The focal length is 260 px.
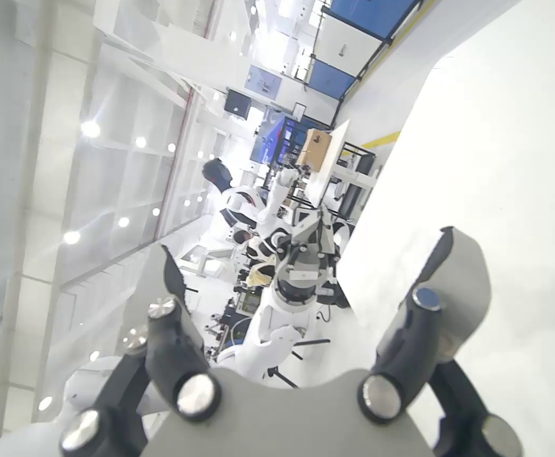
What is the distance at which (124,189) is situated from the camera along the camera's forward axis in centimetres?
437.7

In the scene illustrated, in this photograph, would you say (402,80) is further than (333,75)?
No

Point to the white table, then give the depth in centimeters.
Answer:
(539, 177), 22.4 centimeters

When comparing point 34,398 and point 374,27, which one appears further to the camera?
point 34,398

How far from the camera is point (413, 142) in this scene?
50.5 centimetres

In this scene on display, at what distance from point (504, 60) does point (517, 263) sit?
1.025 ft

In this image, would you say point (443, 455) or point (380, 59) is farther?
point (380, 59)

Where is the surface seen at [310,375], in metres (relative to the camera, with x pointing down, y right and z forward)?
(1.552, 0.374, 2.475)

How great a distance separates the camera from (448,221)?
0.327m

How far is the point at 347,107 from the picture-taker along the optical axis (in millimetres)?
4246

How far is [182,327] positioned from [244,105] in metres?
5.186

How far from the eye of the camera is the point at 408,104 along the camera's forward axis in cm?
202.5

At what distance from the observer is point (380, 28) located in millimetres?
2848

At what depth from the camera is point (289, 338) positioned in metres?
0.415

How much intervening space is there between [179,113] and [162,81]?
2.243 feet

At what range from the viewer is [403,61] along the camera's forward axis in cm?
242.3

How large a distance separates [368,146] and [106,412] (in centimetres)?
291.7

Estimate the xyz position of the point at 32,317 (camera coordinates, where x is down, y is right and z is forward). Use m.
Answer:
(1.184, -3.205, 3.415)
